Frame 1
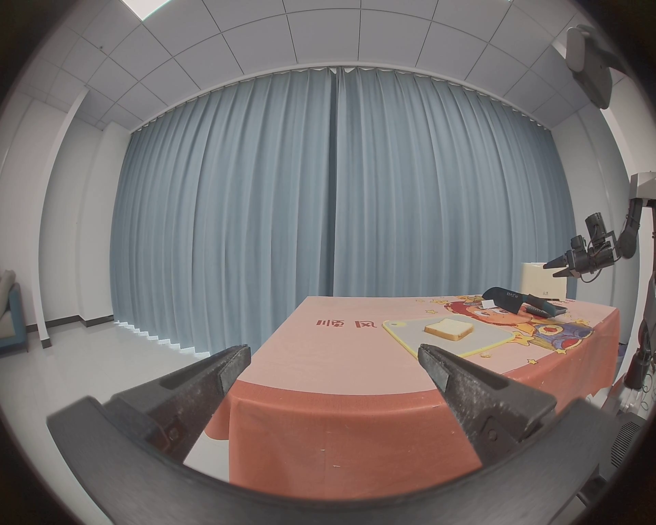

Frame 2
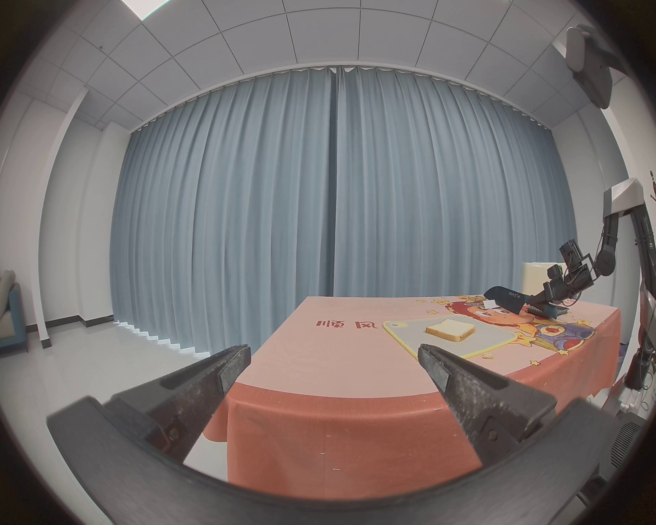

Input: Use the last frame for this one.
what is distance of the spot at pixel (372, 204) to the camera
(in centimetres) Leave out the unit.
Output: 120.6
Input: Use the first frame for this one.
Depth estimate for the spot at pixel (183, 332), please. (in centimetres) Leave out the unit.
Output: 130.7
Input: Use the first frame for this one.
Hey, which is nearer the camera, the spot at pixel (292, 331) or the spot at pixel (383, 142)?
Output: spot at pixel (292, 331)
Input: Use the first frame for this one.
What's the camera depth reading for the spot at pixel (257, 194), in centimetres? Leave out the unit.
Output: 127.7
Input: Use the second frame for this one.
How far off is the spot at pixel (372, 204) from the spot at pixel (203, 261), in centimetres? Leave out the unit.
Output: 141.4
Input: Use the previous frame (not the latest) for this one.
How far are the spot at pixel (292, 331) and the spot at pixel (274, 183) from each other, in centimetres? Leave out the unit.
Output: 119.3
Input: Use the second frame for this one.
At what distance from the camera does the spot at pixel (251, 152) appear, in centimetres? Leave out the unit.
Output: 125.6
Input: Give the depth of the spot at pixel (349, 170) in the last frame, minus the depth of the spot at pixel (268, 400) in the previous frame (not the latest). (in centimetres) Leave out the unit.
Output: 104.8
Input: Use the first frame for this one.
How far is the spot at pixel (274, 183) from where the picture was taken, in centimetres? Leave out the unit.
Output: 123.8
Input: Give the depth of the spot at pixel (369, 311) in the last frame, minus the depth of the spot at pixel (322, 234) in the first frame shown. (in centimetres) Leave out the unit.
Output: -67.7
